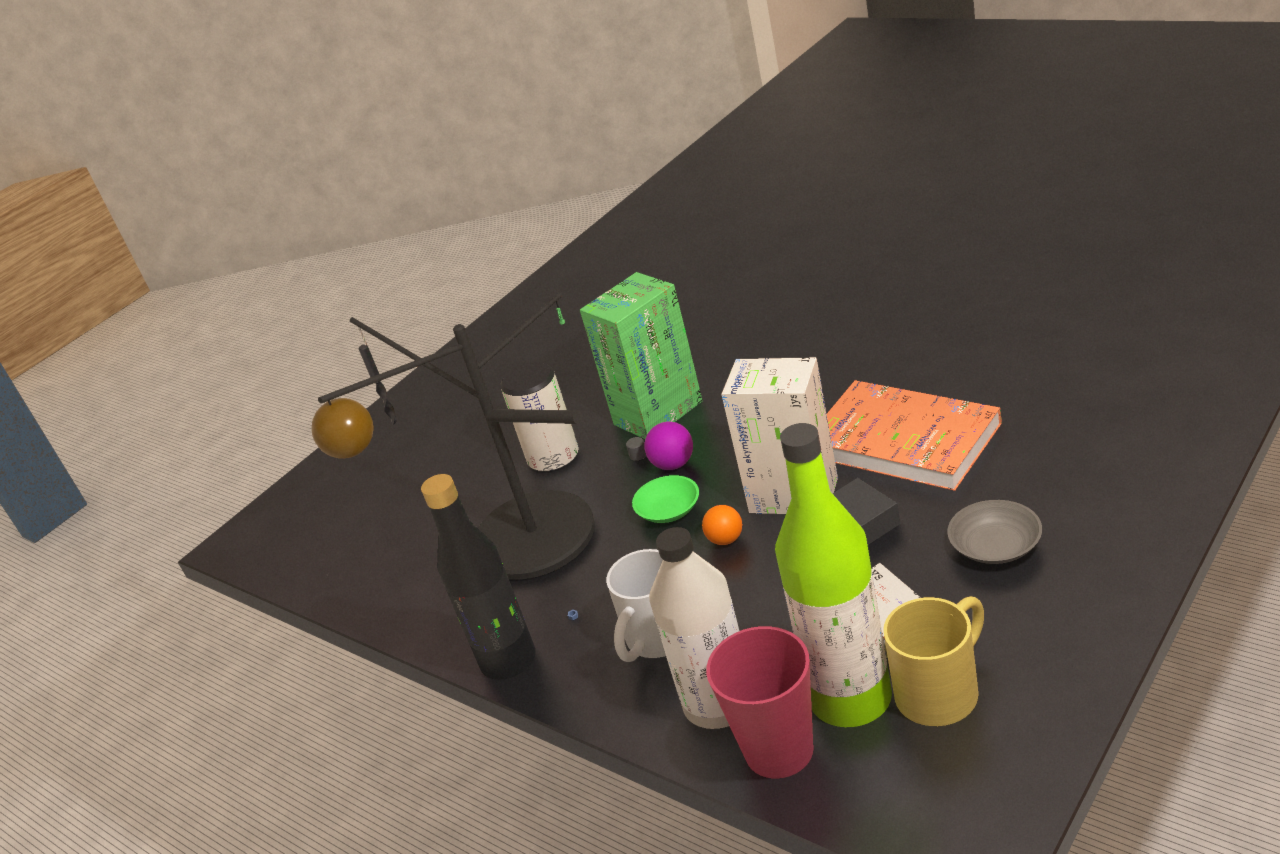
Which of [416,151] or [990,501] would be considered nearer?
[990,501]

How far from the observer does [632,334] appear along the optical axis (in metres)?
1.49

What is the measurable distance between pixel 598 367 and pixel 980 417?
0.45m

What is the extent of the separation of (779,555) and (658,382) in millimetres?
515

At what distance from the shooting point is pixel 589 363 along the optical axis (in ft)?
5.72

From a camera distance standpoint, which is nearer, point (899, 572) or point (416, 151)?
point (899, 572)

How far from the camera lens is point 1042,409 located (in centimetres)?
144.4

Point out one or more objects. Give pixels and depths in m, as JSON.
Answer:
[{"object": "can", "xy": [539, 438], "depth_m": 1.529}]

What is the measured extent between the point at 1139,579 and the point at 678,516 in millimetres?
475

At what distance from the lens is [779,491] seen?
138.1cm

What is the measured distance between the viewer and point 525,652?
129.1cm

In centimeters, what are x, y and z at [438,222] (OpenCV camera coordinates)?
(-62.1, -63.0, 396.0)

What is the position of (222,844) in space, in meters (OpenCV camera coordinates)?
(-0.700, 0.700, 2.157)

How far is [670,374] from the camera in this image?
155.4 cm

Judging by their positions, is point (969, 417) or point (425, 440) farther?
point (425, 440)

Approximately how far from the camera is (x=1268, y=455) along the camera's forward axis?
233.6 centimetres

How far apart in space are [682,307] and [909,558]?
62.6 cm

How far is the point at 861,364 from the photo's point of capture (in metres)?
1.59
